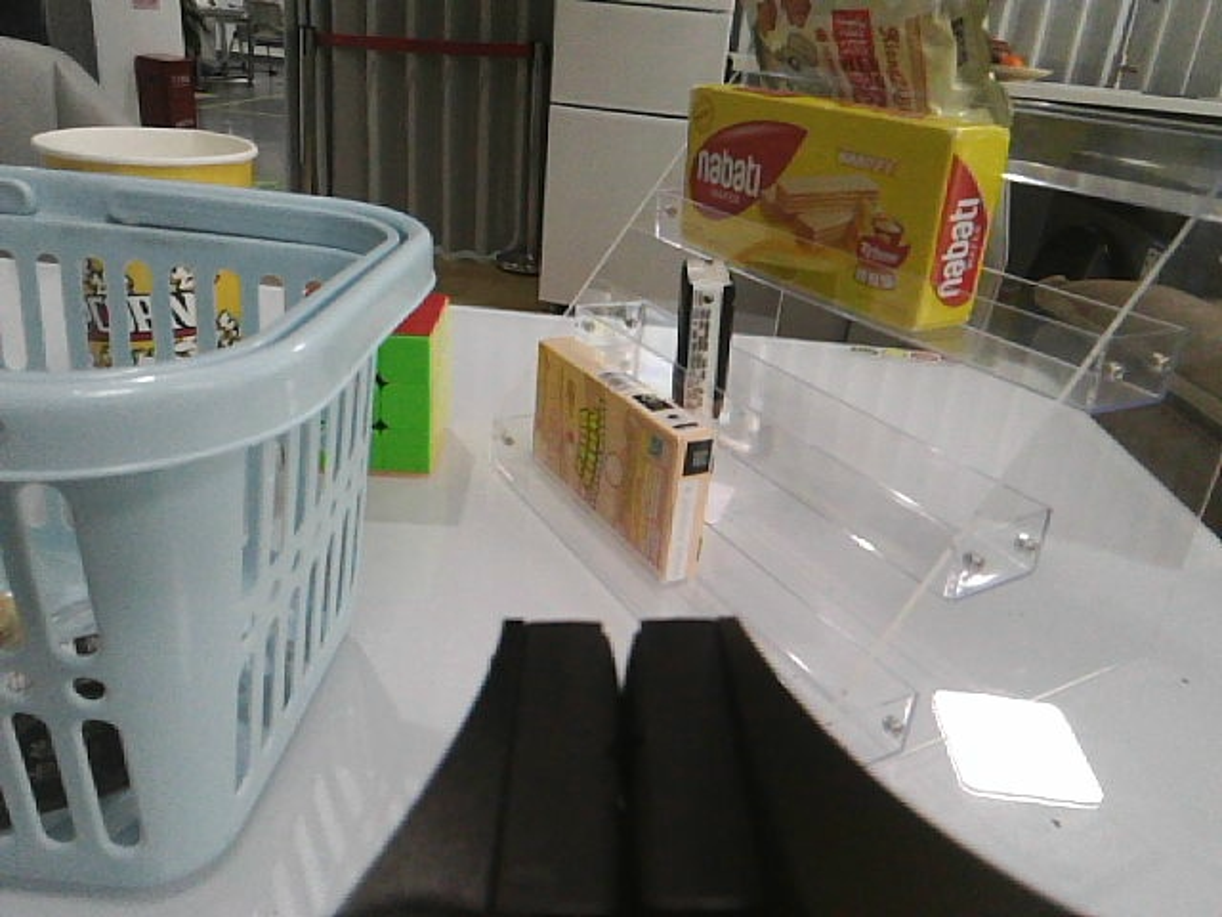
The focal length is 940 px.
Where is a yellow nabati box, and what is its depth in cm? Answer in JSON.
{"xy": [860, 205], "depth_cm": 44.9}
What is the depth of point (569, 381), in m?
0.543
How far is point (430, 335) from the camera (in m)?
0.546
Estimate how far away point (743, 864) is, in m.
0.076
